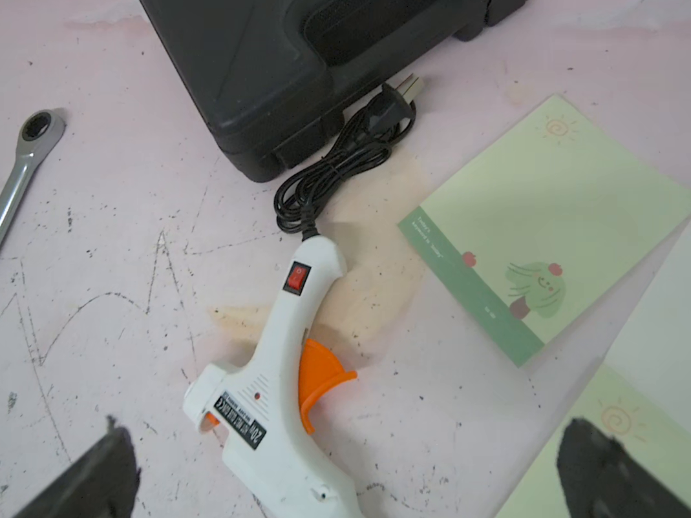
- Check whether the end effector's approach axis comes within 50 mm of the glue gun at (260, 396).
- No
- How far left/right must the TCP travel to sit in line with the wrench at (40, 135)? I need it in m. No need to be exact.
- The left/right displacement of the wrench at (40, 135) relative to the tool tip is 0.24 m left.
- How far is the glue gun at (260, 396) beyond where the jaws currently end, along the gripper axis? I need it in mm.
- Along the tool axis, the glue gun at (260, 396) sits beyond the tool tip by 81 mm.
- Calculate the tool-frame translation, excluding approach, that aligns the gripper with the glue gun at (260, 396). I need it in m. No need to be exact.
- To line the gripper up with the glue gun at (260, 396) in its own frame, it should move 0.04 m left and 0.08 m down.
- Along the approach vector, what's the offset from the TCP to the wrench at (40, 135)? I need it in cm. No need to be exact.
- The forward offset of the wrench at (40, 135) from the gripper's fingertips along the tool axis is 26 cm.
